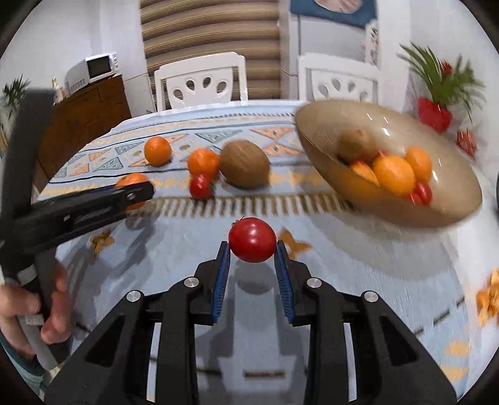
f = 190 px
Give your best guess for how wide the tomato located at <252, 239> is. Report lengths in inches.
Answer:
About 1.1 inches, judging by the image.
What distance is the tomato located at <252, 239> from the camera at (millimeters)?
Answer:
105 millimeters or so.
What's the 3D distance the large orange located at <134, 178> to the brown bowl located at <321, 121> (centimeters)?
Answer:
Approximately 25.8 centimeters.
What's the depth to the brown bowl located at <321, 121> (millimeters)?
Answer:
Estimated at 256 millimeters.
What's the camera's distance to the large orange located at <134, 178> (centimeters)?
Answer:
The depth is 17.3 centimeters.
